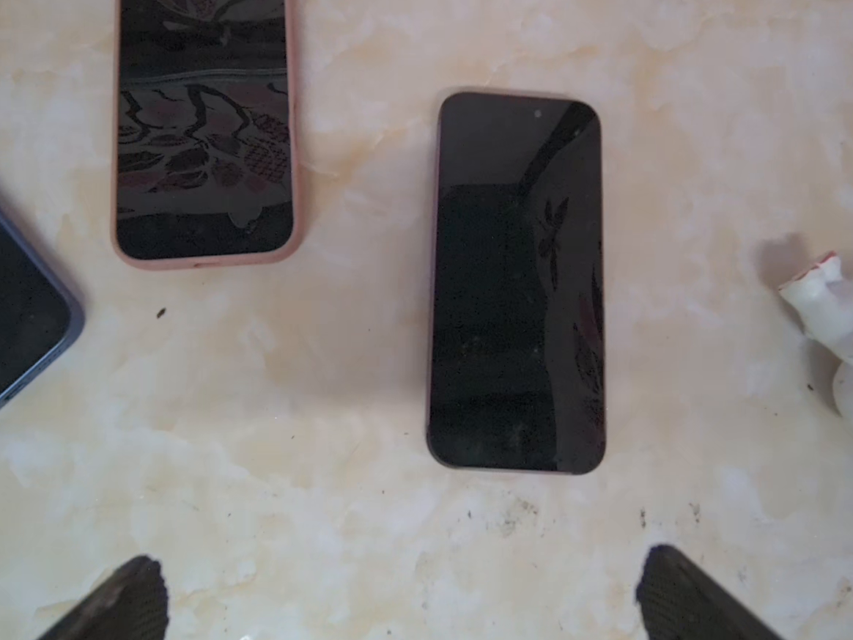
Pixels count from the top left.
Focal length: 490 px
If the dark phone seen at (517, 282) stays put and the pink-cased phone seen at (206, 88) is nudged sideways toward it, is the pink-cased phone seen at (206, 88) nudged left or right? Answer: Right
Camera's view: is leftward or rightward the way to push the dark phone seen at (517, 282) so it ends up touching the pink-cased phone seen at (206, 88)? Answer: Leftward
